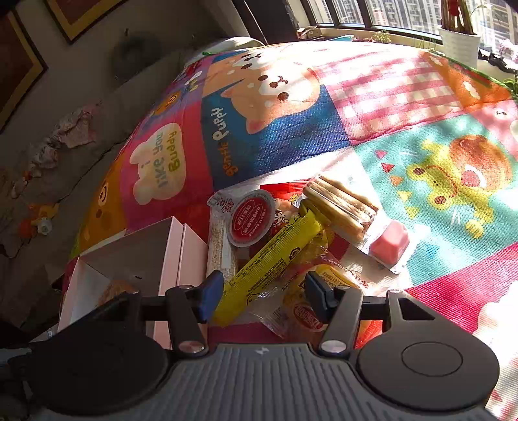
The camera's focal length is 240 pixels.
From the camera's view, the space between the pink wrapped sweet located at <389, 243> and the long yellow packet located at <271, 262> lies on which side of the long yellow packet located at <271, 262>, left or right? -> right
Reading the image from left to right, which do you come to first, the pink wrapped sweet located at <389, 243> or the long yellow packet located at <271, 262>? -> the long yellow packet
